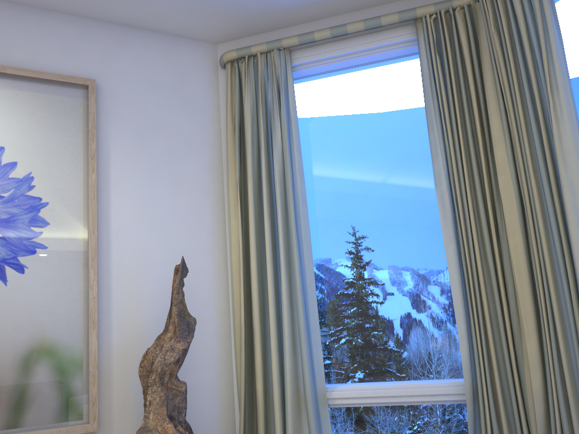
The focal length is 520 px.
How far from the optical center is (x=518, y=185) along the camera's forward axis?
199 cm

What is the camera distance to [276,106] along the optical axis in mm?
2400

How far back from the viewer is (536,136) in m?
1.93

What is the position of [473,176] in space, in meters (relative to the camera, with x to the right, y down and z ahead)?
(0.75, -0.16, 2.11)

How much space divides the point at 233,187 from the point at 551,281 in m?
1.37

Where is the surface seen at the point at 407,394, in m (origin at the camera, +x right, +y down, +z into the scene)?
(0.47, 0.71, 2.05)

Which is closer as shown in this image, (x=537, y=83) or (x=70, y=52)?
(x=537, y=83)

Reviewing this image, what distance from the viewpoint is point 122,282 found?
2152 millimetres

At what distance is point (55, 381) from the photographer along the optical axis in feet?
6.38

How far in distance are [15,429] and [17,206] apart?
838mm

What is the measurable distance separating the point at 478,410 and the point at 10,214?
1.96m

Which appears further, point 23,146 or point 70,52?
point 70,52

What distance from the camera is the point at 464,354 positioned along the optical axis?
77.2 inches

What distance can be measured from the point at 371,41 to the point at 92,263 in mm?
1552

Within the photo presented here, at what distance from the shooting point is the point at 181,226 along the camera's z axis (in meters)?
2.32

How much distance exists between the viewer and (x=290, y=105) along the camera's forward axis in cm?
240

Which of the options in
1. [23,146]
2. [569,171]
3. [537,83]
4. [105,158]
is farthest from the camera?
[105,158]

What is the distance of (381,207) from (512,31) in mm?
852

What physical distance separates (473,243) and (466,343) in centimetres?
39

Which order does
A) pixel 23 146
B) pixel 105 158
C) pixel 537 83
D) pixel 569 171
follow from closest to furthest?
pixel 569 171 < pixel 537 83 < pixel 23 146 < pixel 105 158

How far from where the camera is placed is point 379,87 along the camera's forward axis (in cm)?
242

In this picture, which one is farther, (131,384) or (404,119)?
(404,119)

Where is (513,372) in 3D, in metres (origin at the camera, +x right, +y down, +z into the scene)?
(0.84, 0.58, 1.91)
